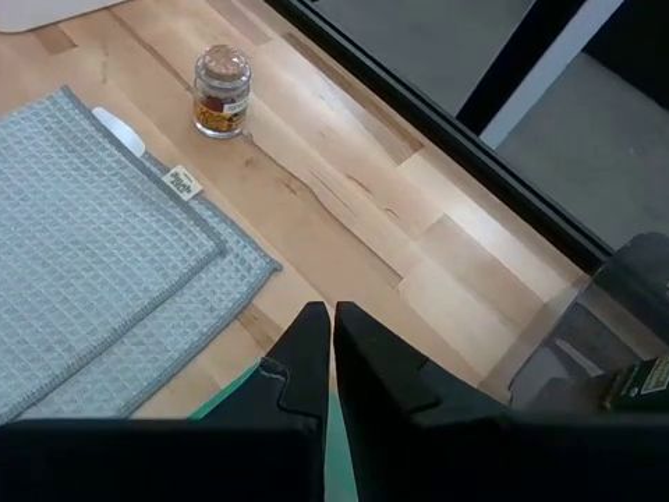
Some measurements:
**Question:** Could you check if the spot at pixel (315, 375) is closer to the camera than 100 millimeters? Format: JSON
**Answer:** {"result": true}

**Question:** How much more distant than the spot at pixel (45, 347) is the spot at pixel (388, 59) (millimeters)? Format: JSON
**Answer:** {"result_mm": 1636}

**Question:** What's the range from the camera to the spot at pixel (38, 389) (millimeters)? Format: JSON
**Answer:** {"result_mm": 228}

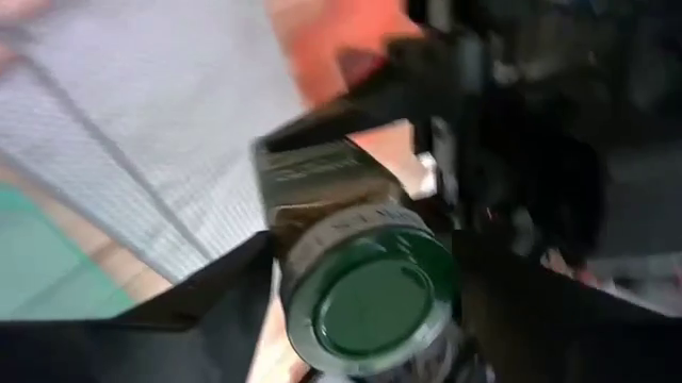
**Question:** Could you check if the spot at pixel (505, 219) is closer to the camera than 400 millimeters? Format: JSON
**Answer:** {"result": true}

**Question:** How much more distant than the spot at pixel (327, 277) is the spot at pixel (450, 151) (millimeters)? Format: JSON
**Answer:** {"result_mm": 78}

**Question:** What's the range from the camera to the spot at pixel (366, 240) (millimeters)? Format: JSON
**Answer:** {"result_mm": 80}

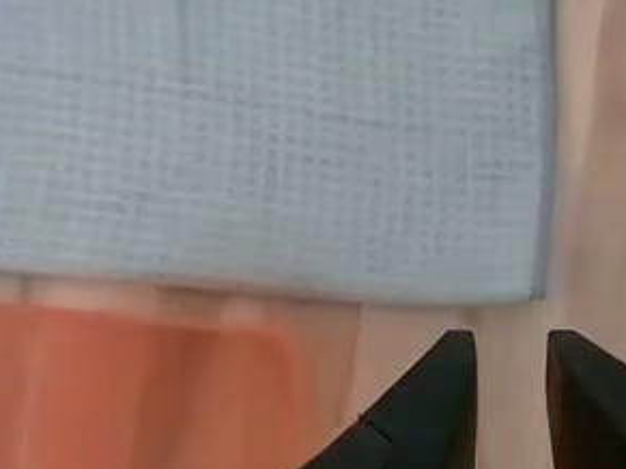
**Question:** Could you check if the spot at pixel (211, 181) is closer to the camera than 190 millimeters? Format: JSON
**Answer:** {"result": false}

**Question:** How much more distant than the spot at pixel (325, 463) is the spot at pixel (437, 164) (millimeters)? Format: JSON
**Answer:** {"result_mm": 240}

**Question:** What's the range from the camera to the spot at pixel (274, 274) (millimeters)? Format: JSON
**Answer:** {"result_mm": 306}

